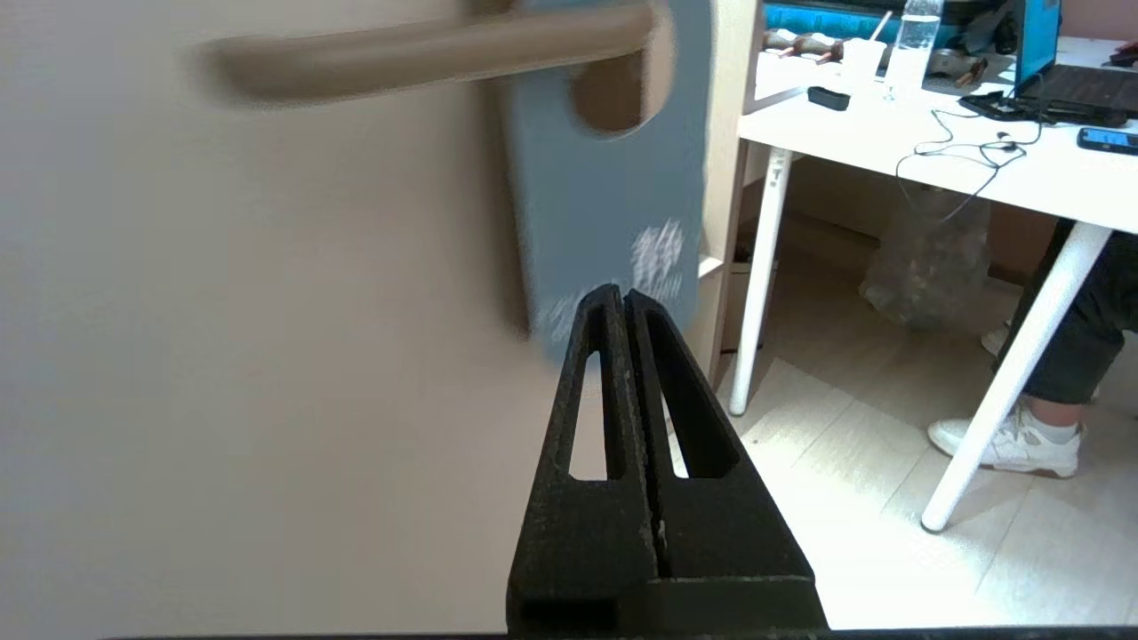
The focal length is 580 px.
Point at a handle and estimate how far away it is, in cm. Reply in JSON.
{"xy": [341, 65], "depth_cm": 14.8}
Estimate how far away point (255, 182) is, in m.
0.22
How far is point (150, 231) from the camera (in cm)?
20.7
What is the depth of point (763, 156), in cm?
113.4
